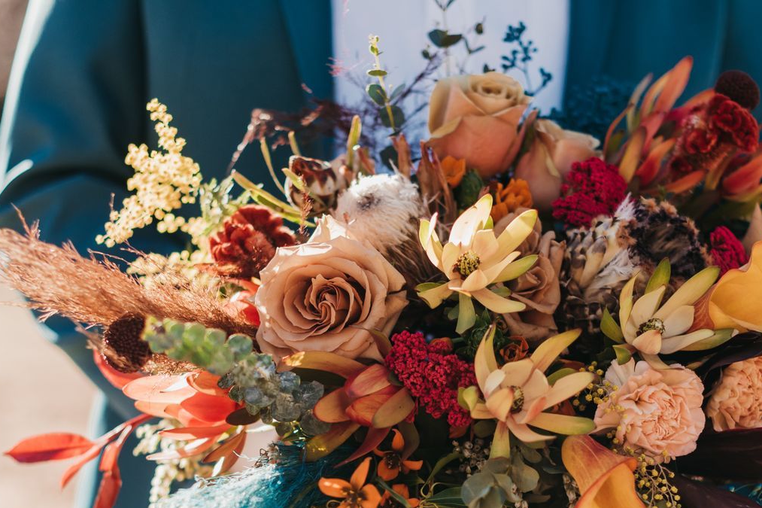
What's the distance from my viewpoint to the dried feathery plume near [56, 268]?

81.2 cm

What's the distance from my viewpoint to the peach carnation near [654, 409]?

75.8 cm

What's the distance from my viewpoint to the cream colored rose near [327, 295]?

76.0 cm

What's the distance from my viewpoint to pixel [363, 202]?

80.8 cm

What's the distance from my viewpoint to pixel [229, 86]?

99.5 cm

What's the distance from my viewpoint to pixel [599, 244]?

80.4 cm

So how far away from us is pixel [297, 15] in this picture?

98.3 cm

